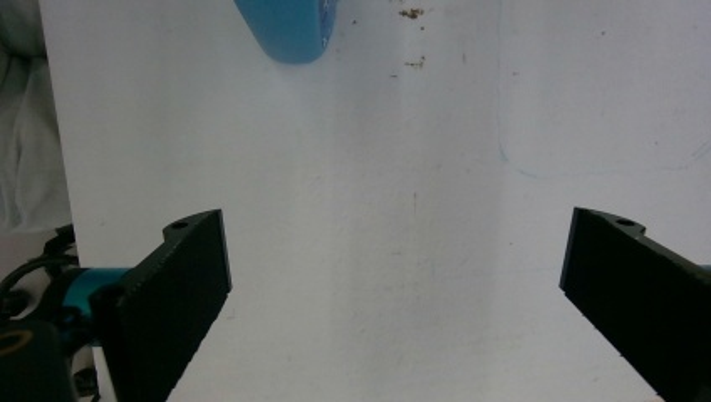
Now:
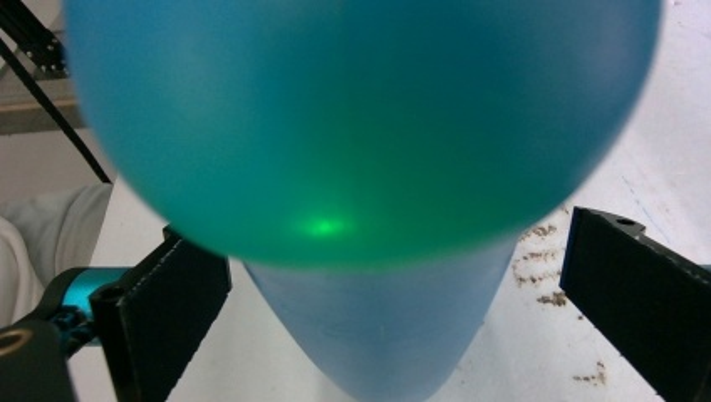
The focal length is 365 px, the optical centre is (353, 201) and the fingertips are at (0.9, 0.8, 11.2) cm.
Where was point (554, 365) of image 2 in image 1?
[396, 55]
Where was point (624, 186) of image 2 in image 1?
out of view
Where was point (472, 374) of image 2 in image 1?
[345, 55]
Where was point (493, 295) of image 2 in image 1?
[370, 4]
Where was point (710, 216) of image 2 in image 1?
out of view
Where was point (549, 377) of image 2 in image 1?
[391, 61]
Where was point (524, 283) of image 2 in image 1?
[394, 0]
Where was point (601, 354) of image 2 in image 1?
[425, 52]
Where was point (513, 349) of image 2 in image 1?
[375, 43]
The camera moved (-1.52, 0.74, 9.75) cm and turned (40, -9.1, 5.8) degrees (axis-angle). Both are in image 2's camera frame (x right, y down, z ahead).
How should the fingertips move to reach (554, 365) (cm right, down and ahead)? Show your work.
Same point in image 1: (396, 55)
Lens distortion: small
With the camera's turn undone = (396, 55) rotated by (-40, 9.1, -5.8) degrees = (455, 314)
Parallax in x = 455 - 554 = -99 px
Pixels from centre = 455 - 353 = 102 px
Depth = (focal length * move right - pixels from centre * move ahead) / parallax = (365 * (-1.52) - 102 * 9.75) / (-99) = (-554.8 - 994.5) / (-99) = -1549.3 / (-99) = 15.6 cm
Right of the camera = (x - centre x) * depth / focal length = (554 - 353) * 15.6 / 365 = 8.6 cm
Down from the camera = (y - centre y) * depth / focal length = (365 - 201) * 15.6 / 365 = 7.0 cm
Offset = (right, down, depth) - fingertips = (8.6, 7.0, 15.6) - (0.9, 0.8, 11.2) = (7.7, 6.2, 4.4) cm
If I closed now, would that point be between the fingertips? no
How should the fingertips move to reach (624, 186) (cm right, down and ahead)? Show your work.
Same point in image 1: out of view, so can't triangulate
Estimated depth ~ 19.5 cm
Right of the camera = (x - centre x) * depth / focal length = (624 - 353) * 19.5 / 365 = 14.5 cm
Down from the camera = (y - centre y) * depth / focal length = (186 - 201) * 19.5 / 365 = -0.8 cm
Offset = (right, down, depth) - fingertips = (14.5, -0.8, 19.5) - (0.9, 0.8, 11.2) = (13.6, -1.6, 8.3) cm
If I closed now, would that point be between the fingertips? no
